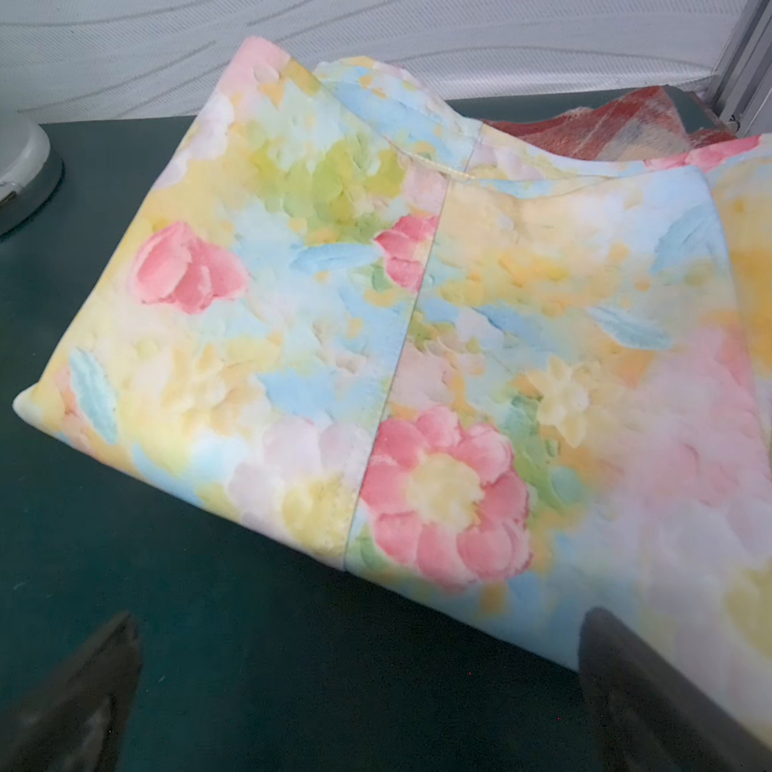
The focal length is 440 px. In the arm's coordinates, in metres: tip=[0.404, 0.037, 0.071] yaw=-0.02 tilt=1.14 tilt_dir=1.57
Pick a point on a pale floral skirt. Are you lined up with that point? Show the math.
Pale floral skirt: pixel (459, 328)
Where the gripper would land if it went straight down: (352, 687)
Offset right in the picture: about 0.041 m
Offset up in the picture: about 0.101 m
Picture right, in the arm's axes = (cos(yaw), sin(yaw)) = (cos(-0.02), sin(-0.02)) = (1.000, -0.020)
Picture up, in the arm's axes = (-sin(yaw), cos(yaw)) = (0.020, 1.000)
Move = offset right * picture right + offset up * picture up = 0.041 * (1.000, -0.020) + 0.101 * (0.020, 1.000) = (0.043, 0.100) m
New position = tip + move = (0.404, 0.037) + (0.043, 0.100) = (0.447, 0.137) m
Length of the move = sqrt(0.043^2 + 0.100^2) = 0.109 m
Lined up (within 0.02 m)? 0.109 >= 0.02, so no
